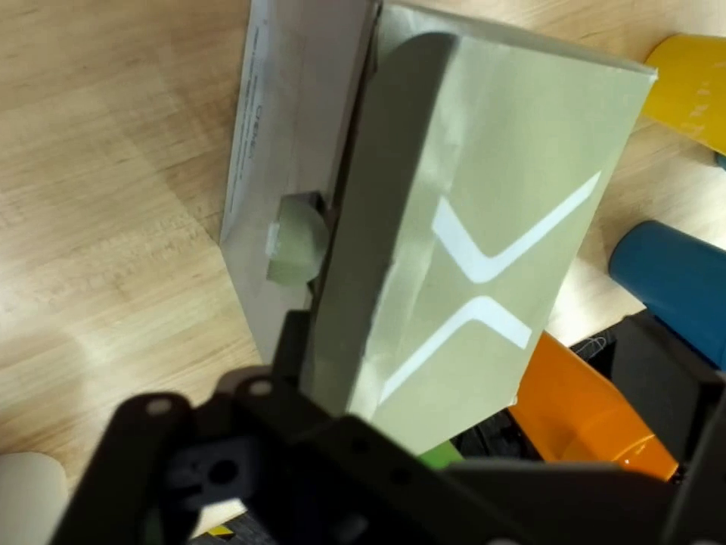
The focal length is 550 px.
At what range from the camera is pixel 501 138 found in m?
0.159

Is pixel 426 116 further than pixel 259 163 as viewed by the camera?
No

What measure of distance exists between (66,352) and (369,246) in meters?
0.260

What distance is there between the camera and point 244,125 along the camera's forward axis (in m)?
0.298

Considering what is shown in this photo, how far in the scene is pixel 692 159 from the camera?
1.540 feet

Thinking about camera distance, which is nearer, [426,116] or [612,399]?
[426,116]

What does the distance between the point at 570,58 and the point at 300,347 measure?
0.115 metres

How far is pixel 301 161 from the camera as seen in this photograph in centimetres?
20.4

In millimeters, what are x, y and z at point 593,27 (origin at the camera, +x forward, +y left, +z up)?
(365, -152, 162)

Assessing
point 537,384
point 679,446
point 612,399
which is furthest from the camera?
point 537,384

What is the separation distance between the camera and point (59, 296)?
31.7cm

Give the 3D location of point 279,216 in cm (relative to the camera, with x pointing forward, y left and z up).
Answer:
(17.7, 2.7, 1.8)

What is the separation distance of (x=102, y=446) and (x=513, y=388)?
203mm

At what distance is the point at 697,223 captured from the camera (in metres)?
0.515

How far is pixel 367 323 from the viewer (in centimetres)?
16.2

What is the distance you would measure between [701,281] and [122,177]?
16.10 inches

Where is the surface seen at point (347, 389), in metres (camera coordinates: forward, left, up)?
(0.174, 0.005, -0.037)

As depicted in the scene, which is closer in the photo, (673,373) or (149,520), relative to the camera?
(149,520)

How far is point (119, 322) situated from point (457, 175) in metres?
0.262

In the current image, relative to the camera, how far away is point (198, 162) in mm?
309

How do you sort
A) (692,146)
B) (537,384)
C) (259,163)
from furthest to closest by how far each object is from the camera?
(692,146), (537,384), (259,163)

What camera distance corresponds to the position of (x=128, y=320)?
1.120 ft

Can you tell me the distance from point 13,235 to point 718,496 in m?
0.321
